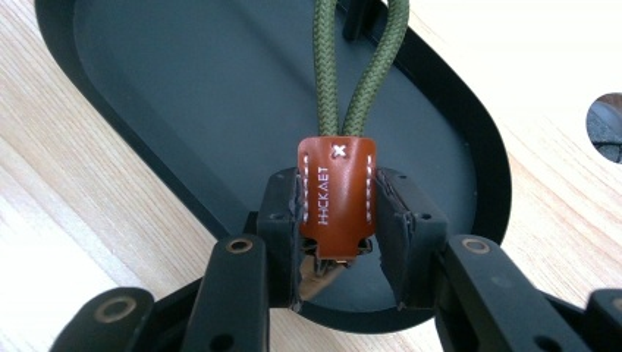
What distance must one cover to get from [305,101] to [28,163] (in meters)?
0.167

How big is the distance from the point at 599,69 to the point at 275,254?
0.861ft

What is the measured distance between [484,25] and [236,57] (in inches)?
6.56

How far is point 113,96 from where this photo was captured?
193 millimetres

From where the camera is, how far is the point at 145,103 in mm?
193

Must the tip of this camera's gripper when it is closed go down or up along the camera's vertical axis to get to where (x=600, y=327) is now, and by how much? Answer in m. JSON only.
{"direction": "down", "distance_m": 0.018}

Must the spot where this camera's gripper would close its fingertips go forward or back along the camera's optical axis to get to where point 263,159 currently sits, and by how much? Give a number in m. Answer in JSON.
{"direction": "forward", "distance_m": 0.080}

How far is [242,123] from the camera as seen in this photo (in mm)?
195

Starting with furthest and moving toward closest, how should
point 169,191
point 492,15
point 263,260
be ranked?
point 492,15 > point 169,191 > point 263,260

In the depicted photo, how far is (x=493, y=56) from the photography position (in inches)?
8.29

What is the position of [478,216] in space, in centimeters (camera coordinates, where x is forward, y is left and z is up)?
(19.0, -10.2, -2.4)

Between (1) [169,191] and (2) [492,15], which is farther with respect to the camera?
(2) [492,15]

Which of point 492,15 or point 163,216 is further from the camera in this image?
point 492,15

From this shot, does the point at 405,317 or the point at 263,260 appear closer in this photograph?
the point at 263,260

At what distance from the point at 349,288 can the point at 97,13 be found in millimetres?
230

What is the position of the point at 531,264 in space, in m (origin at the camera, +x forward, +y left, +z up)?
(0.194, -0.136, -0.054)

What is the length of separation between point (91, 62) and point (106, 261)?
4.79 inches

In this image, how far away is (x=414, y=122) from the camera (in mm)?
199

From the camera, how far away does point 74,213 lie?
182 millimetres

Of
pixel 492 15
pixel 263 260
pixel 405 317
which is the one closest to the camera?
pixel 263 260

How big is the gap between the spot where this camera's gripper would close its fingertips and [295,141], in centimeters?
8.9

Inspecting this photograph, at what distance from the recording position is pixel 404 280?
76 mm

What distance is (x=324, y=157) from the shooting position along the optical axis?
8.5cm

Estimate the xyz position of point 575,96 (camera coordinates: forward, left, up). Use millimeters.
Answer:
(210, -177, 54)

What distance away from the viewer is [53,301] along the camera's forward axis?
0.574 feet

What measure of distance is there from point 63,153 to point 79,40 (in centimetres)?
7.2

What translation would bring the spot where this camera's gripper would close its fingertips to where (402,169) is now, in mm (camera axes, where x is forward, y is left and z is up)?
(82, -48, 13)
